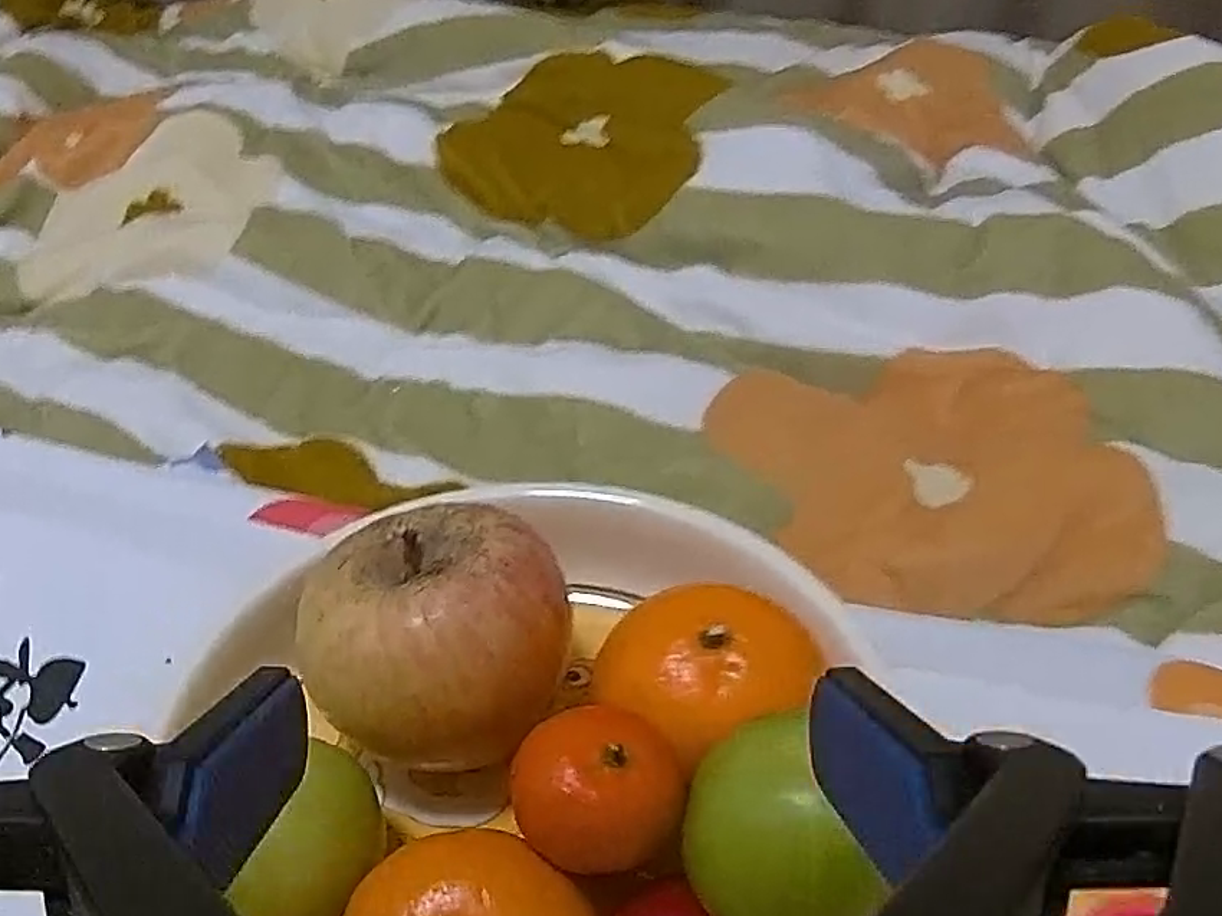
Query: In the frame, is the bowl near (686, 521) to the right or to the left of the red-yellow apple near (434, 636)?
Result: right
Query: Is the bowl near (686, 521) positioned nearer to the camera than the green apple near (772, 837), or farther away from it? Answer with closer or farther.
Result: farther
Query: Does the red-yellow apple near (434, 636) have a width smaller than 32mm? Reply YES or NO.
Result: NO
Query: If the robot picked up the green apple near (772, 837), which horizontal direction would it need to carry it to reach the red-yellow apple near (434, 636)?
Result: left
